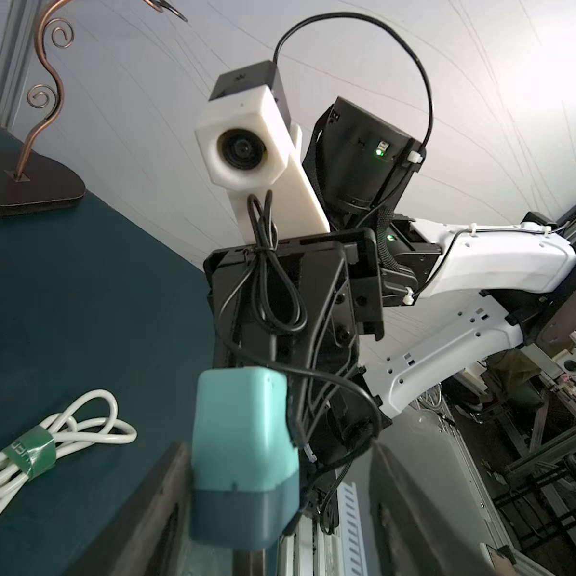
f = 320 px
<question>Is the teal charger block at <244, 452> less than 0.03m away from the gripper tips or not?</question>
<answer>Yes.</answer>
